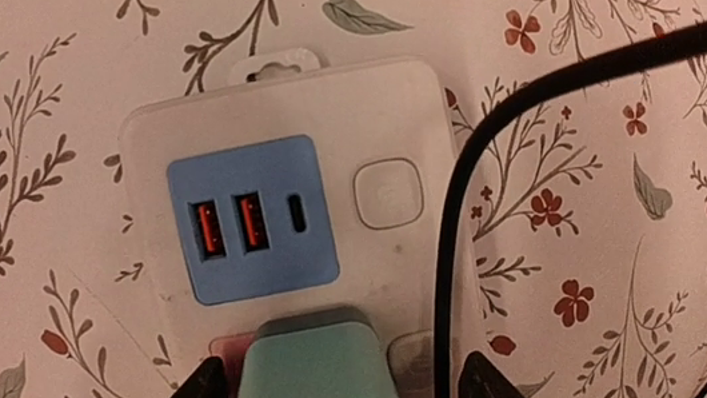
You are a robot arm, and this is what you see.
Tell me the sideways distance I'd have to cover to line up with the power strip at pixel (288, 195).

Around 1.2 cm left.

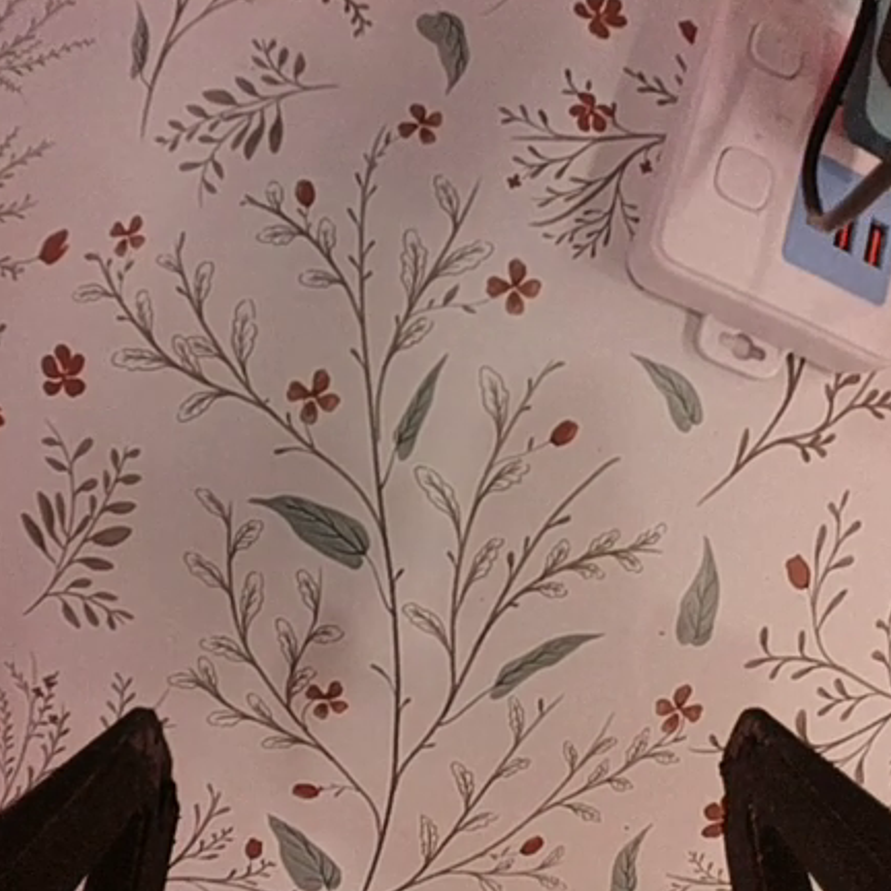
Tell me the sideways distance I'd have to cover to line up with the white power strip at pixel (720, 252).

Around 6.7 cm right.

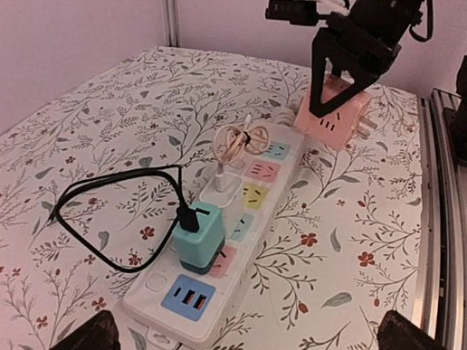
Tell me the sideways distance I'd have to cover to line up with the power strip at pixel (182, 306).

Around 5.0 cm left.

